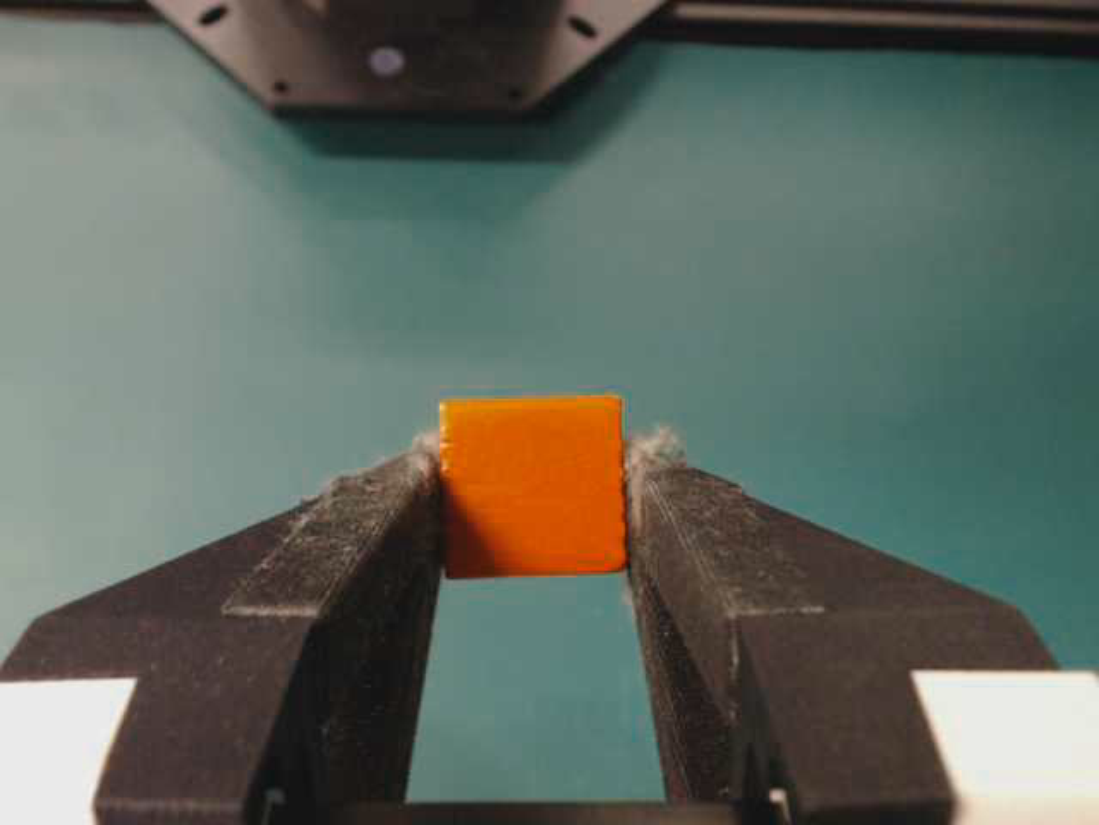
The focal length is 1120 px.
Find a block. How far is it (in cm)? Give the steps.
Position in the image: (531, 485)
Edges: (531, 398), (535, 577)
Span in the image = √((535 - 531)² + (577 - 398)²) = 179 px
Physical span ≈ 2.5 cm
Depth = focal length × physical span / span in the image = 1120 × 2.5 / 179 = 15.6 cm
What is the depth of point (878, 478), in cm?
34.6
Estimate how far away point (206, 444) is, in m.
0.332
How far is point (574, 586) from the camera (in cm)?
32.3
